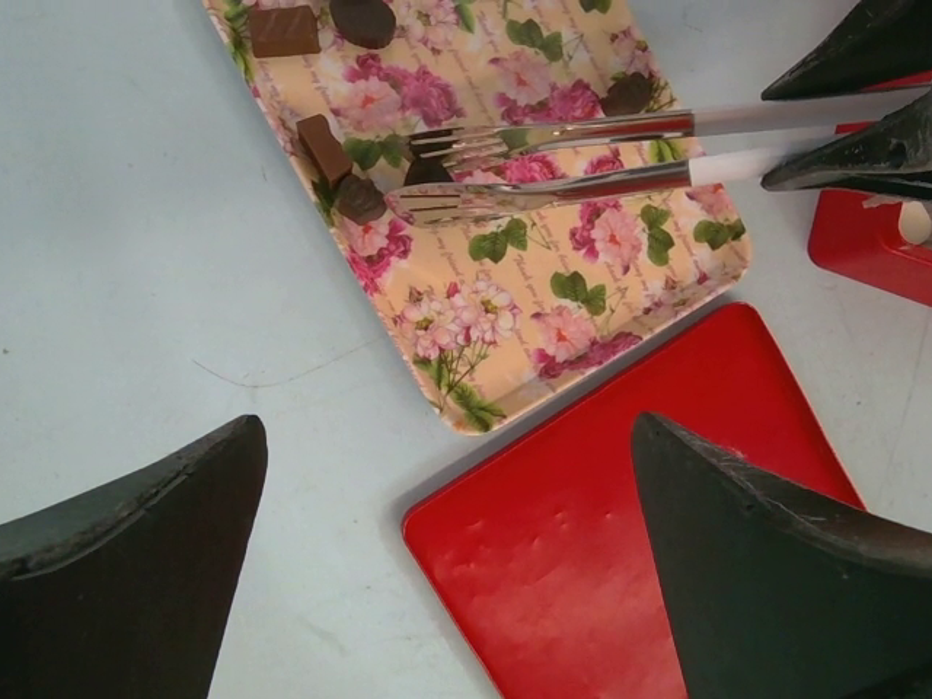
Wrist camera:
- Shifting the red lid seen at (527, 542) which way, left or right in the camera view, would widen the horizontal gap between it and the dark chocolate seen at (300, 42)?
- Right.
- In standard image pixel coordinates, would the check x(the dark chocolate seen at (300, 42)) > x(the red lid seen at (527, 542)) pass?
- No.
